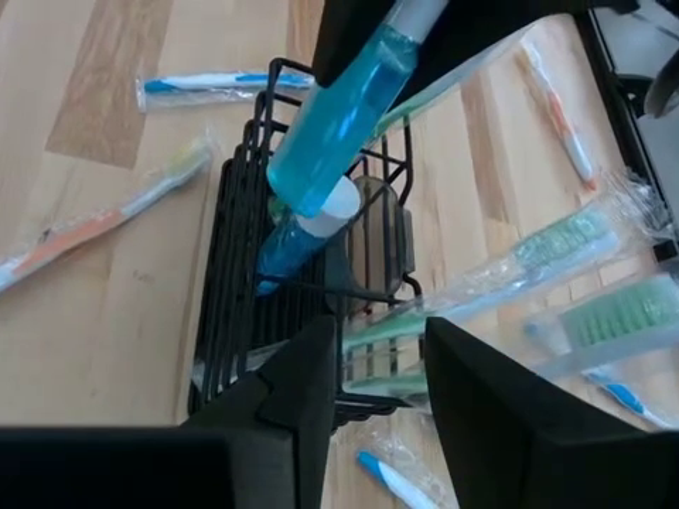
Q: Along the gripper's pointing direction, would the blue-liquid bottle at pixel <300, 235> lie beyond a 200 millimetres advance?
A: No
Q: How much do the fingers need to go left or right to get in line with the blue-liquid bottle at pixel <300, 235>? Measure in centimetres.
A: 2.7 centimetres to the left
